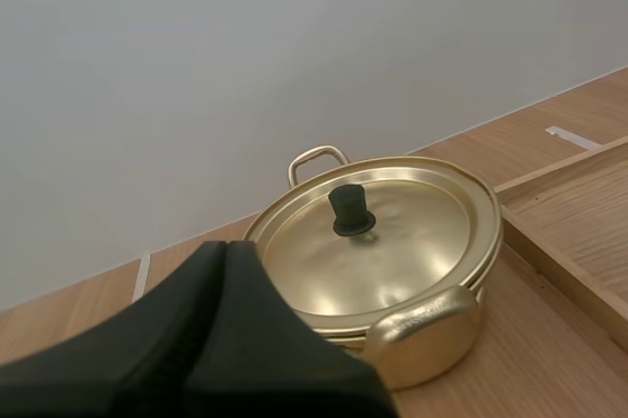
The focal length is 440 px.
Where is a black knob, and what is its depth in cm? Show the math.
Location: (352, 210)
Endpoints: (348, 183), (355, 236)
Size in pixels = sqrt((355 - 348)^2 + (236 - 183)^2) = 53 px
Real size: about 3.3 cm
Depth = focal length * real size / size in pixels = 440 * 3.3 / 53 = 27.4 cm
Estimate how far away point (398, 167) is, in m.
0.332
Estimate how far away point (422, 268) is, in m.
0.234
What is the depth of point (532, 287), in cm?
28.3
